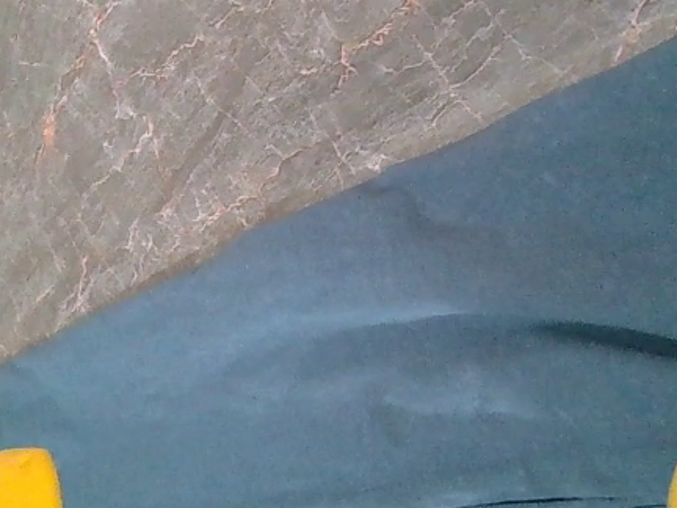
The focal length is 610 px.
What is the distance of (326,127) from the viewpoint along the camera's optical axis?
0.703 ft

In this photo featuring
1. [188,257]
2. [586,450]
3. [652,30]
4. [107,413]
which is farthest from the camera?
[107,413]

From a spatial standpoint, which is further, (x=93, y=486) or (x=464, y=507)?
(x=93, y=486)

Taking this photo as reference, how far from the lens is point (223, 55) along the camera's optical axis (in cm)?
24.1

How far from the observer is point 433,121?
189mm

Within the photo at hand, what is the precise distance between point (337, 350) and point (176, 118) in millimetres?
121

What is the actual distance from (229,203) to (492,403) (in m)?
0.128

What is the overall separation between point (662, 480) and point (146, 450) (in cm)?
22.4

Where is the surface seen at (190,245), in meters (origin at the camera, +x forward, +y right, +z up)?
(0.265, -0.063, 0.004)

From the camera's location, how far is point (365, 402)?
0.217 m

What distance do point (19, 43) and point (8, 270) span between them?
13.0 cm

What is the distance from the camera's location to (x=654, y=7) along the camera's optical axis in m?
0.149

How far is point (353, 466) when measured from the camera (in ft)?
0.736

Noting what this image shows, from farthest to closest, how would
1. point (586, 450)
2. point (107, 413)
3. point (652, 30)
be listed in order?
1. point (107, 413)
2. point (586, 450)
3. point (652, 30)

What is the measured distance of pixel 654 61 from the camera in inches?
5.91

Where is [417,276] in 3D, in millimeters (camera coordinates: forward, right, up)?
(198, 26, -7)

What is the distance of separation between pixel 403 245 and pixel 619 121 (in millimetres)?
75

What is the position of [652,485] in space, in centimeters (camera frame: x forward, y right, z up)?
(16.2, 8.5, -6.3)

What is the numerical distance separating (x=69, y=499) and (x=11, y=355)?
94mm

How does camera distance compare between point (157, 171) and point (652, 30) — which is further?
point (157, 171)

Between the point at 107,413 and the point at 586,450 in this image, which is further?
the point at 107,413

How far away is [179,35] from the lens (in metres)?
0.254

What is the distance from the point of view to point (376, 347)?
0.694ft
